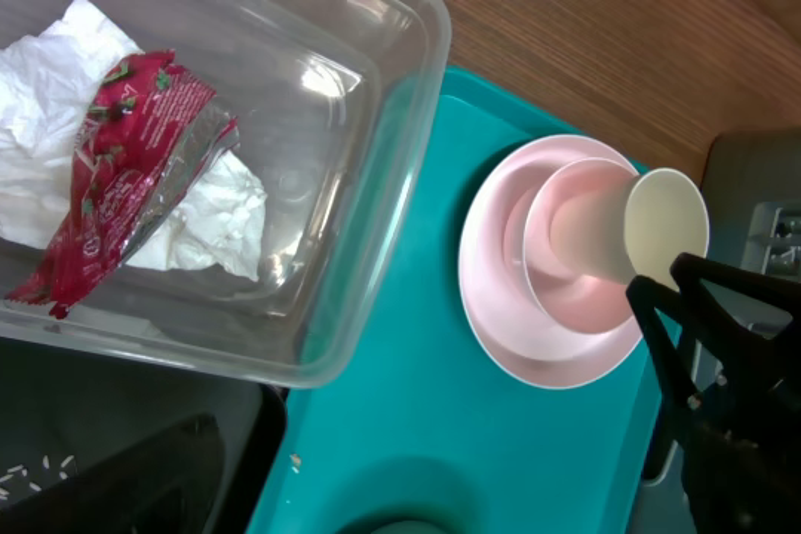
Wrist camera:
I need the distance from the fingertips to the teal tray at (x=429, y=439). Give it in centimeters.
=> Something like 26.3 cm.
